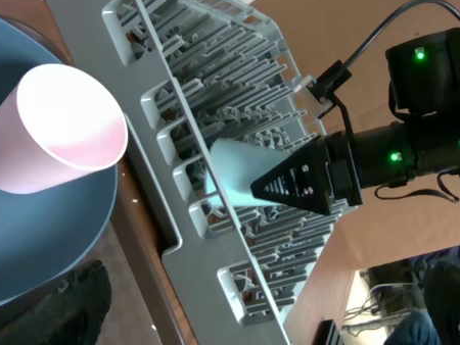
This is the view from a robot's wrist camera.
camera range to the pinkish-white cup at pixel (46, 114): 23.6 cm
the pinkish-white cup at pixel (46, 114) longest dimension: 9.9 cm
